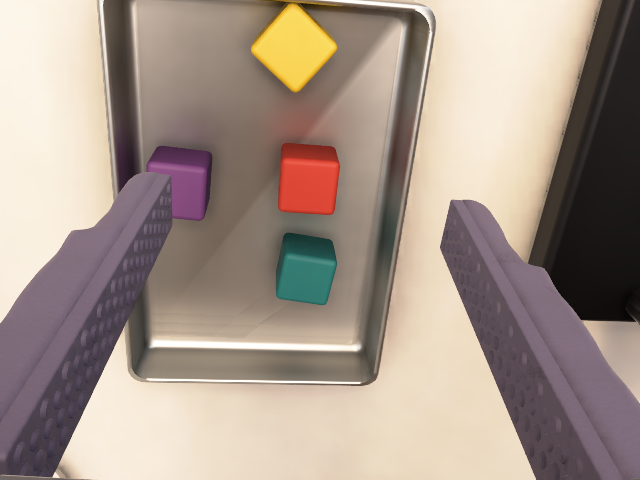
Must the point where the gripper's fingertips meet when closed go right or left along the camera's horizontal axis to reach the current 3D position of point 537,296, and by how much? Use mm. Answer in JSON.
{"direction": "right", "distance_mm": 49}

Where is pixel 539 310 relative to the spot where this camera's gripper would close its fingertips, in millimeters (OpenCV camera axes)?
(48, 23, -53)

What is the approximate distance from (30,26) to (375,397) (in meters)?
0.31

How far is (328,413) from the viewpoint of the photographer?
40.3 centimetres

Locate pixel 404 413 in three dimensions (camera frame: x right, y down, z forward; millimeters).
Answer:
(61, 126, 408)

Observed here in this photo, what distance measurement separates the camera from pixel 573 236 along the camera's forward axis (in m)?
0.32

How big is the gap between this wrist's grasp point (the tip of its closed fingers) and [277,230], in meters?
0.16

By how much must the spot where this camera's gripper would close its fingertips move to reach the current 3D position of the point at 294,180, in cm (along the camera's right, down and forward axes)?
(-1.0, -2.2, 11.8)

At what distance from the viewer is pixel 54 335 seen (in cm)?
9.5

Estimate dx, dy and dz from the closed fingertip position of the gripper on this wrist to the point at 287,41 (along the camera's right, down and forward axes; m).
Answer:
(-0.012, -0.082, 0.088)

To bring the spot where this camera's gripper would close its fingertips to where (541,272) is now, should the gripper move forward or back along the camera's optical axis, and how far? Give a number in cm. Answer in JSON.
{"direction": "back", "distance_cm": 3.7}

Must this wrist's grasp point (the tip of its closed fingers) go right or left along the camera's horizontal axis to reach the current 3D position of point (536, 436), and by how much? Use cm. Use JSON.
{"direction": "right", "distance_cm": 4.1}

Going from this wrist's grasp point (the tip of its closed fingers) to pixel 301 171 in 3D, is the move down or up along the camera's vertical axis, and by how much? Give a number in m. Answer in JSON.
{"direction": "up", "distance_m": 0.026}

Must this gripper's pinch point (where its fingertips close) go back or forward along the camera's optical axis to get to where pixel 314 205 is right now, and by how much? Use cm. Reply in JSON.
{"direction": "forward", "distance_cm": 12.5}

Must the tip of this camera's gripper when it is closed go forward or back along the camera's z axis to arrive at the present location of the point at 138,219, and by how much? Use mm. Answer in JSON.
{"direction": "back", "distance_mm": 33}

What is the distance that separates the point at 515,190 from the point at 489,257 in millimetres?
215

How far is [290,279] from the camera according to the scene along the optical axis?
312 mm

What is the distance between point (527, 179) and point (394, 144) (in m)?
0.09

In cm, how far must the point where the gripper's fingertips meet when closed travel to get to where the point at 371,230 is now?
17.1

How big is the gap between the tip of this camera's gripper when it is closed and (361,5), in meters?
0.13
